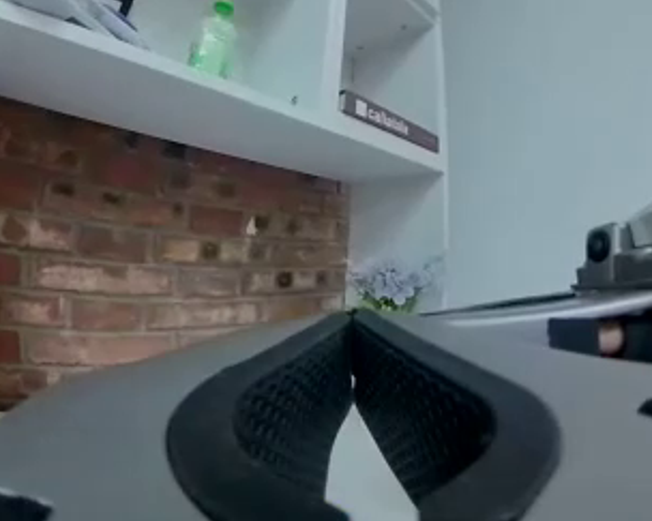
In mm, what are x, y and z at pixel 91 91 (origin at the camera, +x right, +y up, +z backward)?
(-264, 166, -279)

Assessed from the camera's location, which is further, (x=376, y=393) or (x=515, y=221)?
(x=515, y=221)

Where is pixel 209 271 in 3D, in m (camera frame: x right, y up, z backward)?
(-0.217, -0.026, -0.605)

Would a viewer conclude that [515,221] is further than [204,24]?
Yes

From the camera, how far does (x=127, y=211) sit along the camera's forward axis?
1.624 feet

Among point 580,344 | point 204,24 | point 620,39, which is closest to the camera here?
point 580,344

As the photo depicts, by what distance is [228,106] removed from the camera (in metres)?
0.305

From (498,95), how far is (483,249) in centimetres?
44.4

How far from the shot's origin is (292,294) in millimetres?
735

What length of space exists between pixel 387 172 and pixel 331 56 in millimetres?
267

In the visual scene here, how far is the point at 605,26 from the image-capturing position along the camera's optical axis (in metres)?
0.502

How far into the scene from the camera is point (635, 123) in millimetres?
510

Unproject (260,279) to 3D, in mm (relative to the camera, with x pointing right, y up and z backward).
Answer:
(-133, -42, -678)

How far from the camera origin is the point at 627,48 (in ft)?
1.571

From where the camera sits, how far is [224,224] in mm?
612

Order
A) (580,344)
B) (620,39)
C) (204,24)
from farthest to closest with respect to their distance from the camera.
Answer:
(620,39), (204,24), (580,344)

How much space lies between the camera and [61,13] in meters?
0.168

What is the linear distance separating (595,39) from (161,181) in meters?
1.063

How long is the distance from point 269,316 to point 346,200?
337 mm

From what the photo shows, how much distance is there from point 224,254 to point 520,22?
1.011 m

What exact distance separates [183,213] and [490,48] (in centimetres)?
94.7

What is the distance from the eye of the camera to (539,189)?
70.6 cm

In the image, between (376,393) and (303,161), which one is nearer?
(376,393)
